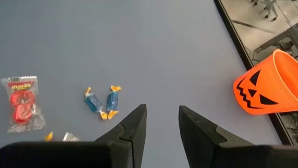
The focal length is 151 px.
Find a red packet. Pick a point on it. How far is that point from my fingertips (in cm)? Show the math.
Where the fingertips would meet: at (164, 110), depth ≈ 10.9 cm
Red packet: at (23, 102), depth ≈ 19.9 cm
Forward = object depth - fingertip depth = 19.9 - 10.9 = 9.0 cm
Right of the fingertips ≈ -18.1 cm
Down from the fingertips ≈ 0.5 cm
Distance = sqrt(forward^2 + right^2 + down^2) = sqrt(9.0^2 + (-18.1)^2 + 0.5^2) = 20.2 cm
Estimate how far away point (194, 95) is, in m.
0.346
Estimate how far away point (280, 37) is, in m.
2.304
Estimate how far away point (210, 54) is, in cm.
43.4
